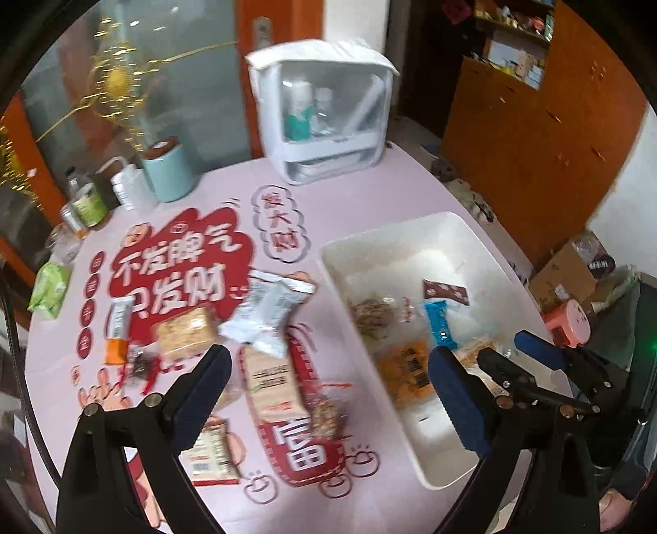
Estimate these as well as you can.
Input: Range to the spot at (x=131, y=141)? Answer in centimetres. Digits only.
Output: 42
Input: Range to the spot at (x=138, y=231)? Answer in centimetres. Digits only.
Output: 45
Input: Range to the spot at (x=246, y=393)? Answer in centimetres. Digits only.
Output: 30
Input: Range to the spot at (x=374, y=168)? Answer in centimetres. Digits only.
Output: 58
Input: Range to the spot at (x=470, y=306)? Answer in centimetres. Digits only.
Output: 37
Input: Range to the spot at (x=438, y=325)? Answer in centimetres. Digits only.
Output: 33
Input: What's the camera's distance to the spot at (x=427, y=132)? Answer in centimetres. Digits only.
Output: 242
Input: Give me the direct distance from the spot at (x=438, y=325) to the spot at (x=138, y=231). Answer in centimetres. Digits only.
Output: 62
